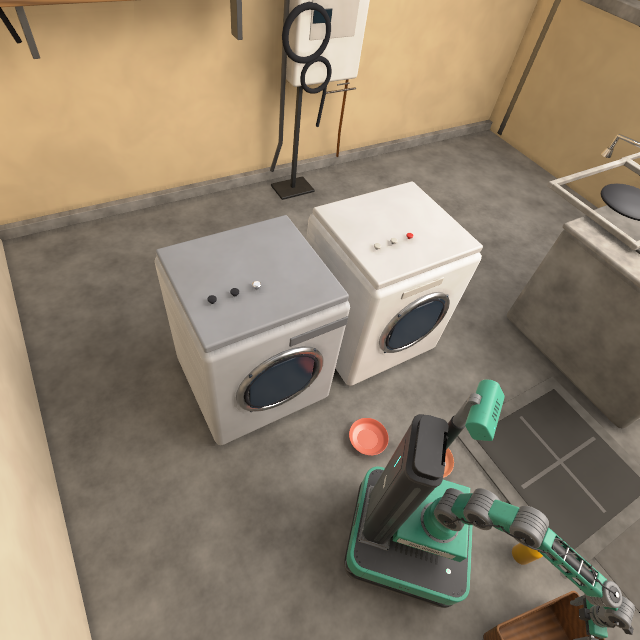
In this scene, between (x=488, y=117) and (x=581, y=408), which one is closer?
(x=581, y=408)

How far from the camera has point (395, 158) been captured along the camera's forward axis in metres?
4.415

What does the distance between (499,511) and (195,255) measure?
5.199ft

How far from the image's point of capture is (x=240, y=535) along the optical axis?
2.139m

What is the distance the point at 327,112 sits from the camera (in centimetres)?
383.1

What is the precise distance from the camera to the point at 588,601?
1573 millimetres

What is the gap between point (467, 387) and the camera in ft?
9.223

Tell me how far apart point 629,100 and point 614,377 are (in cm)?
257.0

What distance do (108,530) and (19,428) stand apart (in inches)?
24.26

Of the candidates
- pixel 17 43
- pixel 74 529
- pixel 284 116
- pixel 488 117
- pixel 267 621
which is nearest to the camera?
pixel 267 621

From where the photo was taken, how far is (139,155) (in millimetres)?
3276

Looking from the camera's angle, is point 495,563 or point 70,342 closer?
point 495,563

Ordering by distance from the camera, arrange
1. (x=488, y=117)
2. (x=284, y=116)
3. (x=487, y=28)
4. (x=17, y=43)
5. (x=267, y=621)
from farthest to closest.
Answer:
(x=488, y=117) > (x=487, y=28) > (x=284, y=116) > (x=17, y=43) > (x=267, y=621)

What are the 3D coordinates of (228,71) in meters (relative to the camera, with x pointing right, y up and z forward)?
(-0.642, 1.744, 3.165)

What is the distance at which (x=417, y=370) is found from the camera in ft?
9.354

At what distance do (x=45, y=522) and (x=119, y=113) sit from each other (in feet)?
8.208

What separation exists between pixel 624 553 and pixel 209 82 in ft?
12.341

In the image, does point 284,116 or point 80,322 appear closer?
point 80,322

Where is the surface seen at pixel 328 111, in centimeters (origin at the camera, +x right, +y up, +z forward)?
(7.2, 177.0, 382.9)

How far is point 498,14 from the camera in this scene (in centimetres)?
399.8

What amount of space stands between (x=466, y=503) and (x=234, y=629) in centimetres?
113.6

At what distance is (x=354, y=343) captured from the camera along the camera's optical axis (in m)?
2.418

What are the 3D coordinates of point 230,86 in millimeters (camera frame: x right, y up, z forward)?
(-645, 1682, 3249)
